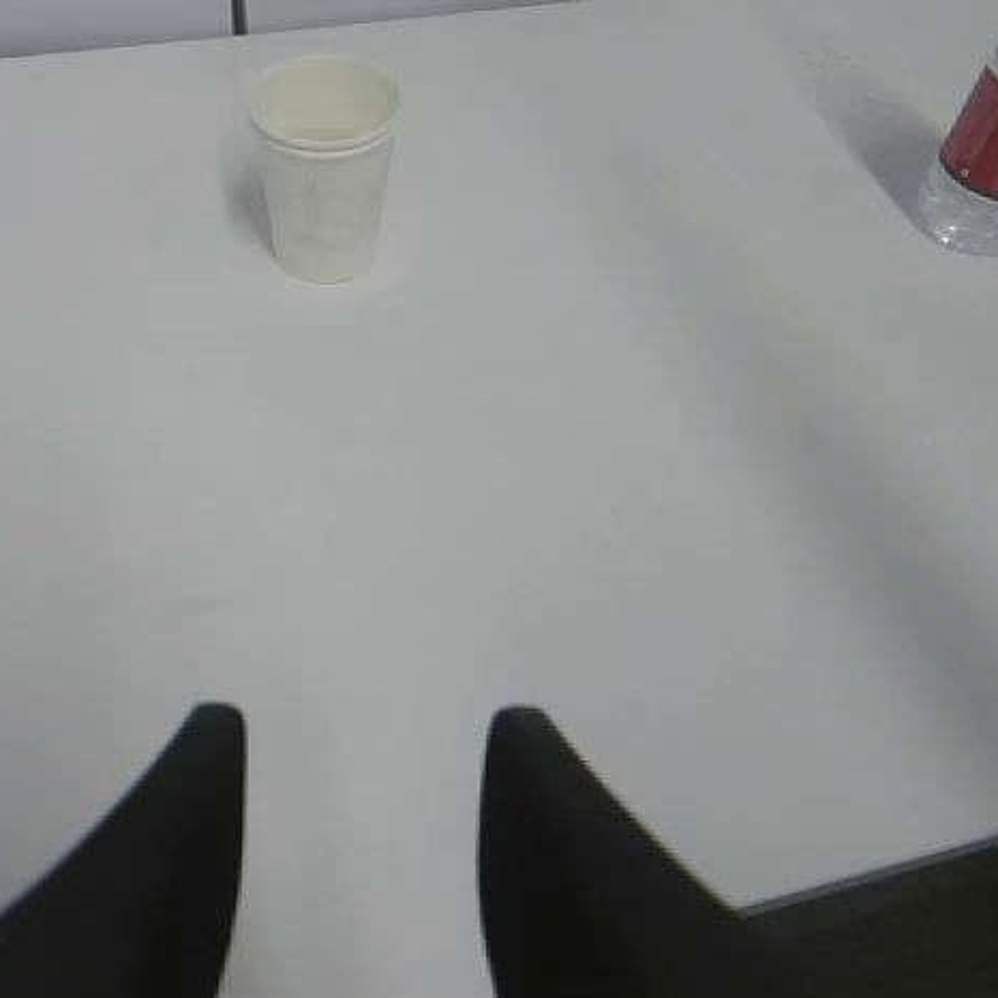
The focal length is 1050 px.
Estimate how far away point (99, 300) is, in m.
0.509
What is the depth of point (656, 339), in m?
0.499
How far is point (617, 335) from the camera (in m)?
0.500
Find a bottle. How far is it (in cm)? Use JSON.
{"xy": [979, 198], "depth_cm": 52.3}
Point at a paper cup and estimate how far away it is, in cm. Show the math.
Location: (322, 108)
Edges: (298, 277), (333, 55)
Apparent size = sqrt((333 - 298)^2 + (277 - 55)^2) = 225 px
Actual size: about 10.3 cm
Depth = focal length * actual size / apparent size = 1050 * 10.3 / 225 = 48.1 cm
